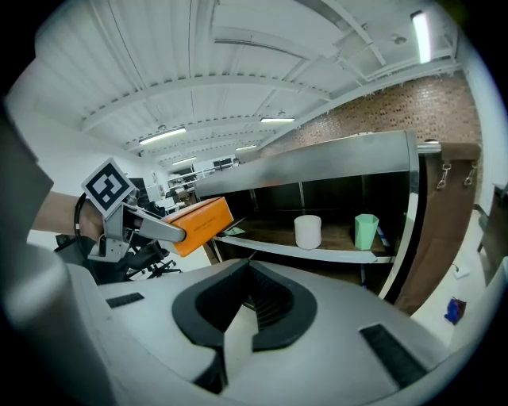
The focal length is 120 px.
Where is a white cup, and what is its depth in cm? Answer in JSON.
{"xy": [309, 232], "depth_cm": 33.9}
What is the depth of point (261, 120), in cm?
288.2
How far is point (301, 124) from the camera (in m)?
3.575
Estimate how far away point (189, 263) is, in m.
1.592
